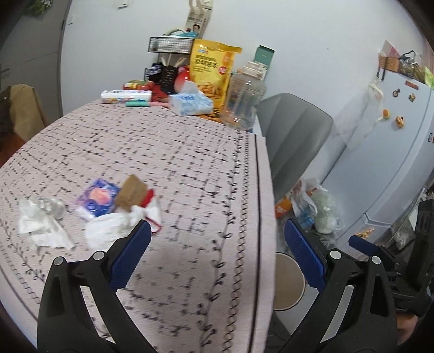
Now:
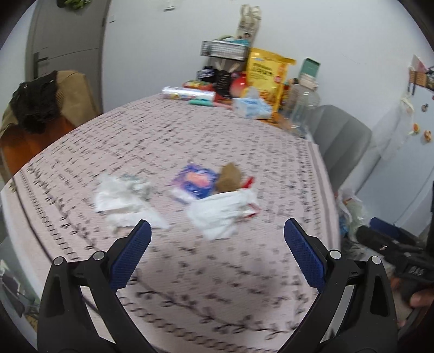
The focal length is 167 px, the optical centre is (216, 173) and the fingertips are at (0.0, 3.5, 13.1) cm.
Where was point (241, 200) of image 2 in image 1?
[122, 223]
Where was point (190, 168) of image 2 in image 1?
[96, 183]
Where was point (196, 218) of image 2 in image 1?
[89, 239]
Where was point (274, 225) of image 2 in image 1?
[179, 244]
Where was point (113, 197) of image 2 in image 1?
[31, 220]
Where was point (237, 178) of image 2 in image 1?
[133, 194]
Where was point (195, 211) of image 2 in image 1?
[89, 232]
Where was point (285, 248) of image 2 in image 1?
[189, 271]
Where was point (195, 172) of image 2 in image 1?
[101, 188]
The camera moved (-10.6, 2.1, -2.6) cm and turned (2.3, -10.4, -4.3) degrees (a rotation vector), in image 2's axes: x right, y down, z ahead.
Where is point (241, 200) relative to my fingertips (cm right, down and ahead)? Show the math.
Match in image 1: (122, 223)
Lens distortion: too large to triangulate
Estimated depth: about 19.4 cm
Right of the camera = (x - centre x) * depth / focal length = (241 - 216) * 19.4 / 167 = 2.9 cm
Down from the camera = (y - centre y) * depth / focal length = (200 - 173) * 19.4 / 167 = 3.1 cm
Offset = (right, down, depth) - fingertips = (2.9, 3.1, 19.4) - (0.0, 3.5, 13.1) = (2.9, -0.4, 6.3) cm
If I closed now, would that point be between the fingertips? no
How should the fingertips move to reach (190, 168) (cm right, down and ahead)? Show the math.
Match in image 1: (96, 183)
Lens distortion: too large to triangulate
Estimated depth: about 27.2 cm
Right of the camera: about -4.4 cm
Down from the camera: about -0.9 cm
Offset = (right, down, depth) - fingertips = (-4.4, -0.9, 27.2) - (0.0, 3.5, 13.1) = (-4.4, -4.4, 14.1) cm
If I closed now, would that point be between the fingertips? no
